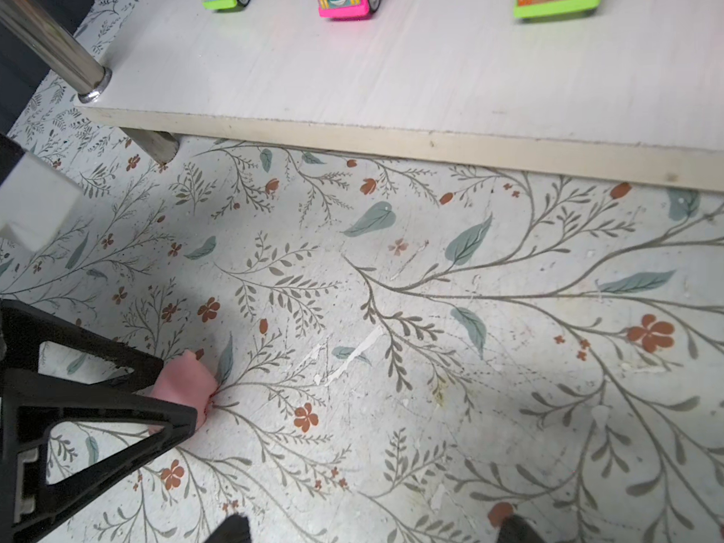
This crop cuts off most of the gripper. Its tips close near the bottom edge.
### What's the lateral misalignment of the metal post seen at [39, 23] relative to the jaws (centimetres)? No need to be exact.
left 21 centimetres

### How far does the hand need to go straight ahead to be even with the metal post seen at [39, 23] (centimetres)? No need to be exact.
23 centimetres

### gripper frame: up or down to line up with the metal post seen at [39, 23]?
up

